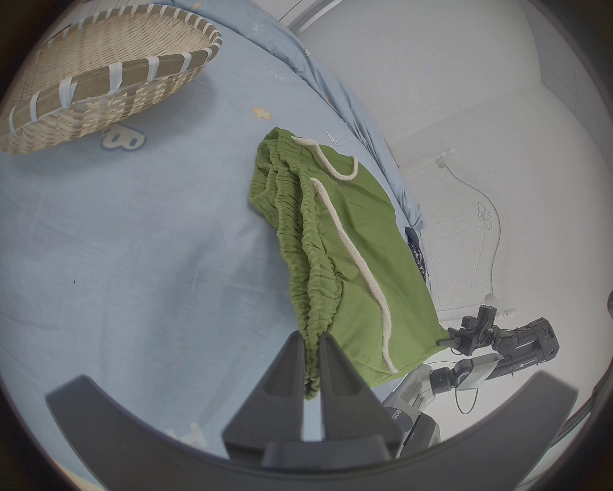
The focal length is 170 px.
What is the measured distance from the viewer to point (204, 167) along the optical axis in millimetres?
134

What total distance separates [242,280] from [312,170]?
0.396 feet

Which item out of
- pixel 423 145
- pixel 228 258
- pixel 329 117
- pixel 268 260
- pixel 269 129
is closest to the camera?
pixel 228 258

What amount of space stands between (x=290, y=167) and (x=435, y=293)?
1368 mm

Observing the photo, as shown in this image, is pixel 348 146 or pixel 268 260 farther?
pixel 348 146

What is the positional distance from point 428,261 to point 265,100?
1396 millimetres

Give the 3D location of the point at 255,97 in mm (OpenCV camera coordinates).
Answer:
(-88, -256, 216)

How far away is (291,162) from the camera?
0.461ft

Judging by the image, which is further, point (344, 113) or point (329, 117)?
point (344, 113)

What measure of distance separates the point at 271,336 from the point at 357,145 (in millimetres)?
677

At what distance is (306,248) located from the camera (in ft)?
0.344

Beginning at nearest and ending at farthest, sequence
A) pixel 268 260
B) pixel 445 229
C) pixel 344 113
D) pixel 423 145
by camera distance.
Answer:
1. pixel 268 260
2. pixel 344 113
3. pixel 445 229
4. pixel 423 145

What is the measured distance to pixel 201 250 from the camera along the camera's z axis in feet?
0.386

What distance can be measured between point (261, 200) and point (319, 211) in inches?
2.37

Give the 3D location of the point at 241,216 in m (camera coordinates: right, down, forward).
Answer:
(-0.062, -0.029, 0.152)

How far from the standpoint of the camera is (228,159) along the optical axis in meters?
0.155

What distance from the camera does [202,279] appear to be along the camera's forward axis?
113 millimetres

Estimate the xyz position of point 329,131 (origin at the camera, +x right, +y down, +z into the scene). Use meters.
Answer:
(0.063, -0.318, 0.399)

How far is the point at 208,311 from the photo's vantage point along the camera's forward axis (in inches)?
4.30

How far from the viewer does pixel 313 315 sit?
8.6cm

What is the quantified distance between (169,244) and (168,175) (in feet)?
0.196

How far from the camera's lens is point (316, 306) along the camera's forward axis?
0.088 meters
